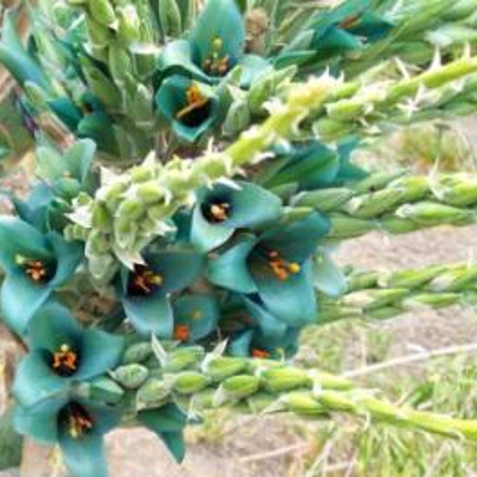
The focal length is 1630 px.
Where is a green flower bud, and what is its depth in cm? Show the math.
Pixel: (284, 380)
Endpoints: (261, 378), (311, 380)
Apparent span = sqrt((311 - 261)^2 + (380 - 378)^2) = 50 px
Physical span ≈ 1.8 cm
Distance from the camera = focal length * physical span / apparent span = 1630 * 1.8 / 50 = 58.7 cm
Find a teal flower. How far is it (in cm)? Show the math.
Pixel: (275, 268)
Endpoints: (212, 282), (327, 232)
Apparent span = sqrt((327 - 212)^2 + (282 - 232)^2) = 125 px
Physical span ≈ 4.9 cm
Distance from the camera = focal length * physical span / apparent span = 1630 * 4.9 / 125 = 63.9 cm
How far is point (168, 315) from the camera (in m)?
0.627
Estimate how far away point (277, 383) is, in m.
0.567
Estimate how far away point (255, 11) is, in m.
0.641
